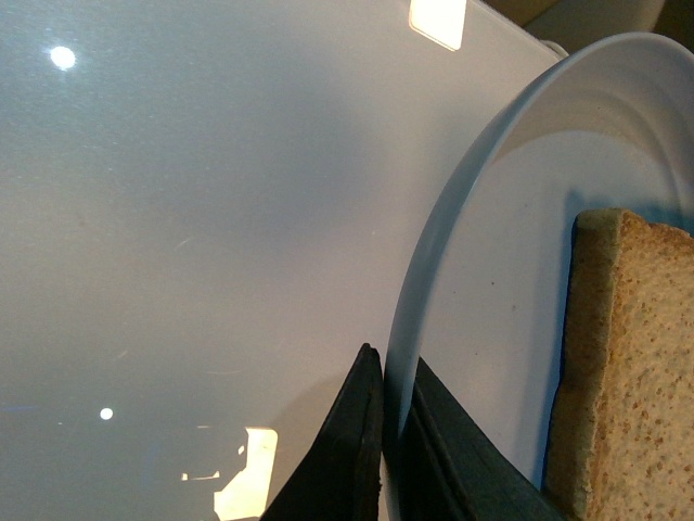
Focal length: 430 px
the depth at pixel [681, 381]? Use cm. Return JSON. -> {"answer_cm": 14.5}
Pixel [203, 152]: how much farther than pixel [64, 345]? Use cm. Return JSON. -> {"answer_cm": 5.5}
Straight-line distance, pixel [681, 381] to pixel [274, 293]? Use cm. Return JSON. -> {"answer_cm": 27.9}
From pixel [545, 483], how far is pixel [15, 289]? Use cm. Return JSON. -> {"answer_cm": 31.0}
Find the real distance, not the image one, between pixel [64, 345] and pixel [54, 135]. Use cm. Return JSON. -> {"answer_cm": 14.1}
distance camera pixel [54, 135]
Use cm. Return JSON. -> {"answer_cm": 28.8}
